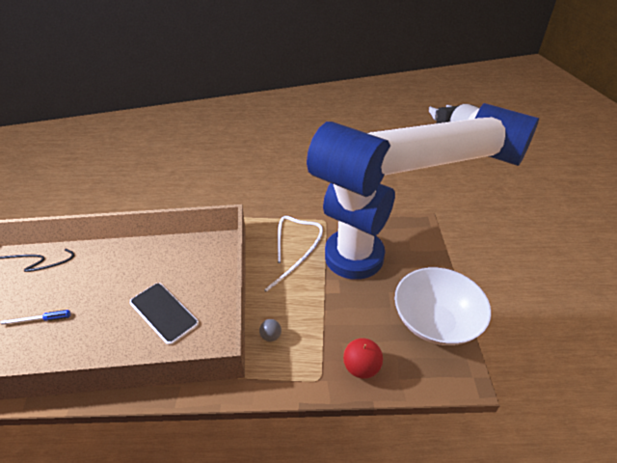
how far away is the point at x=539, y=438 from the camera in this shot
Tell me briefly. About 1497 millimeters from the camera.
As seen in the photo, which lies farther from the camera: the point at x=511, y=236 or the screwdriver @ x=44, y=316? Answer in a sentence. The point at x=511, y=236 is further away.
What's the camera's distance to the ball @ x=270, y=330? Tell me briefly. Depth: 863 millimeters.
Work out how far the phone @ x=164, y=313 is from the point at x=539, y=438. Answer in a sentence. That's roughly 1290 millimeters.
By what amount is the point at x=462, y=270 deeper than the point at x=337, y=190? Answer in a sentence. Depth difference is 1172 millimeters.
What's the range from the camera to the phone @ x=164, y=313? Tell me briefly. 926 millimeters.
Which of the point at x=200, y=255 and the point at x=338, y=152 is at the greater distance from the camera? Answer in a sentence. The farther one is the point at x=200, y=255.
